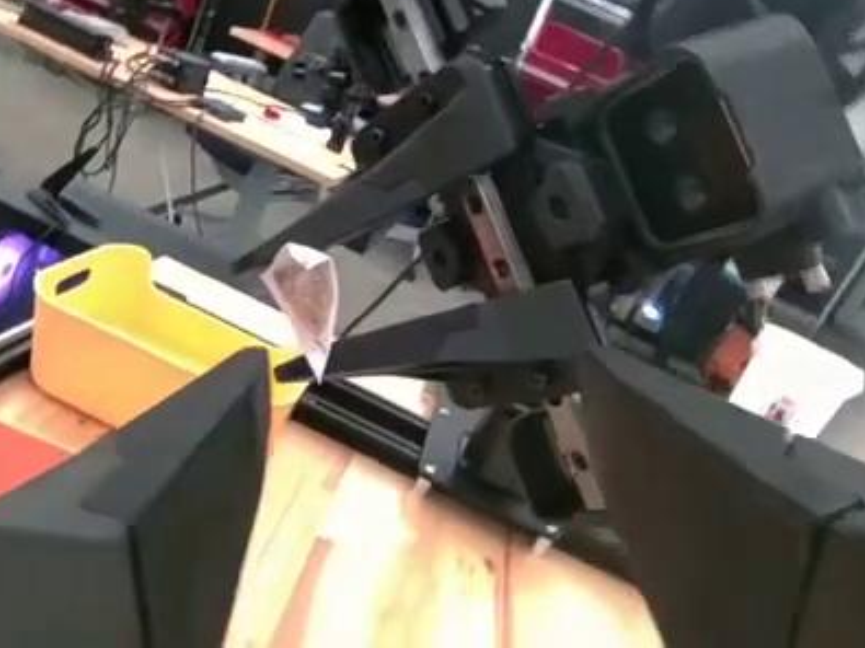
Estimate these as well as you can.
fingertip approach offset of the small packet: 4.4 cm.
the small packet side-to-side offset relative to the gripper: Left by 2.4 cm.
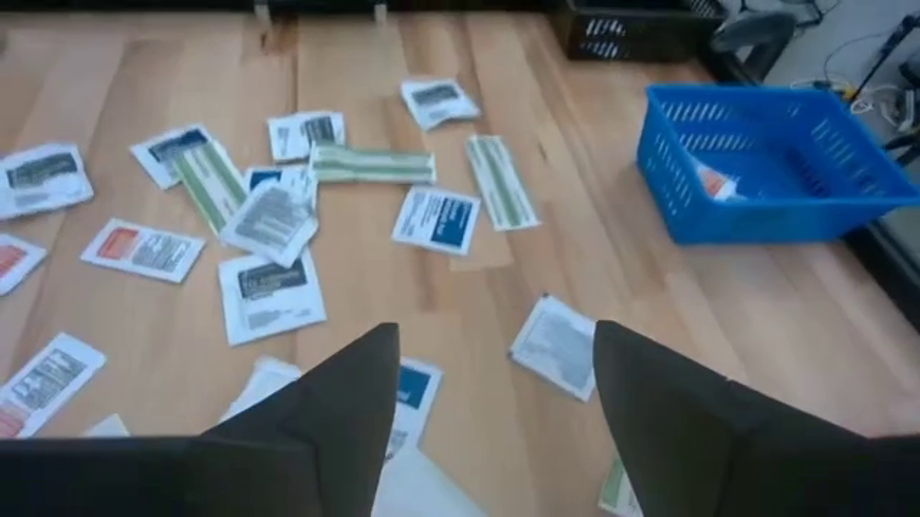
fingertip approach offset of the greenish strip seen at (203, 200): 19.8 cm.
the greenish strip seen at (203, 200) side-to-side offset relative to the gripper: Left by 17.4 cm.
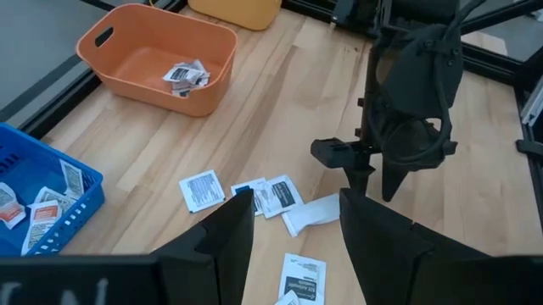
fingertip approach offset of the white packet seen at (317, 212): 22.6 cm.
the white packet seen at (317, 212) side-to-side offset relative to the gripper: Right by 4.8 cm.
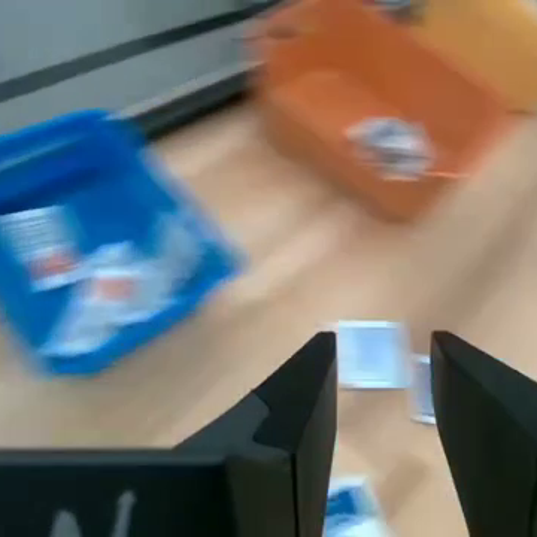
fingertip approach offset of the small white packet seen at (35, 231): 20.5 cm.
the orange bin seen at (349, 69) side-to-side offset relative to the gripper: Left by 0.5 cm.
